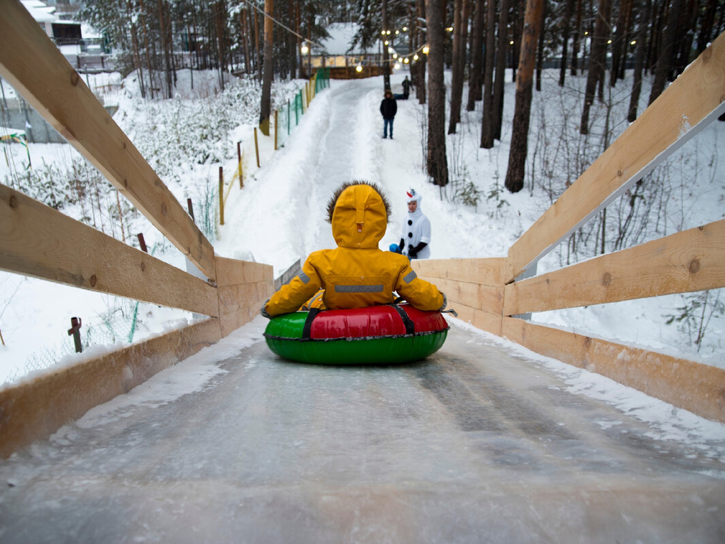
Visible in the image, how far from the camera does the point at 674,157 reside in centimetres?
1535

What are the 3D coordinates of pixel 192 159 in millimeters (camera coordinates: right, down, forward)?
(-5552, -3675, 15250)

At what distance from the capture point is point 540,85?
26234mm

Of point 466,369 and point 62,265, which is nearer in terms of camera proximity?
point 62,265

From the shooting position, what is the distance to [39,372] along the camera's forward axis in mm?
1294

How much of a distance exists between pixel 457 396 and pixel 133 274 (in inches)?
55.8

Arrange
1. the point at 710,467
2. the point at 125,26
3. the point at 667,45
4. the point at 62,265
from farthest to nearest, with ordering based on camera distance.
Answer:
the point at 125,26 → the point at 667,45 → the point at 62,265 → the point at 710,467

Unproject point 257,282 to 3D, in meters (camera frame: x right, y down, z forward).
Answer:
(-1.18, 0.11, 5.26)

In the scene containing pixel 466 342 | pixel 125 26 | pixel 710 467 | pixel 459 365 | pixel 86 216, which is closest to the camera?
pixel 710 467

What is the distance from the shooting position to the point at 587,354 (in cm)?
230

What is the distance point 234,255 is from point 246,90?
18438 millimetres

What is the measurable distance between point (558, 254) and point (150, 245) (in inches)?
349

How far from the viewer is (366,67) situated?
38.2 meters

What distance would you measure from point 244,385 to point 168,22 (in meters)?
34.2

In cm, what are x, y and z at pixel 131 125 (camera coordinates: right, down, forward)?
(-950, -602, 1914)

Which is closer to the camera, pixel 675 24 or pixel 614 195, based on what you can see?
pixel 614 195

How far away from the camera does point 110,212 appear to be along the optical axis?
30.9ft

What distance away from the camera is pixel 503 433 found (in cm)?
143

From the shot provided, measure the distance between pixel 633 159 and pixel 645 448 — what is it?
1.31 metres

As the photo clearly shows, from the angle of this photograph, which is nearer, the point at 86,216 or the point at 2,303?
the point at 2,303

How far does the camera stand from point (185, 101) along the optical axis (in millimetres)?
23302

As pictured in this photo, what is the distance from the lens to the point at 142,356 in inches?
76.5

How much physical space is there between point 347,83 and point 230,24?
968cm
